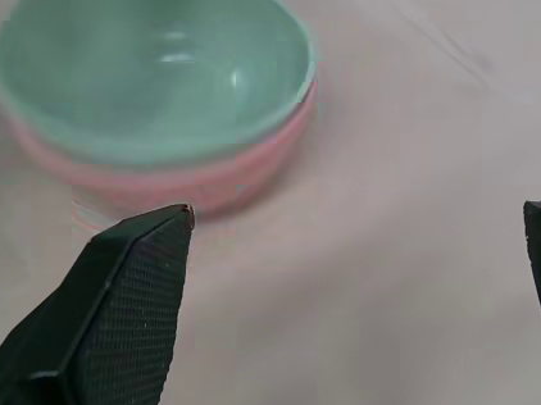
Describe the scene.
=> A pale green bowl sits nested in a pink one at the upper left, on a plain light surface. Black gripper fingers show at the lower left and the right edge. The image is somewhat blurry, and much of the surface is empty.
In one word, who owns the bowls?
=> Unknown
Which is nearer to the camera, would you say: point (232, 5) or point (442, 71)?
=> Point (232, 5)
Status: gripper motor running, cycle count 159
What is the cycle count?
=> 159 cycles
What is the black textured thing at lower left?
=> A gripper finger
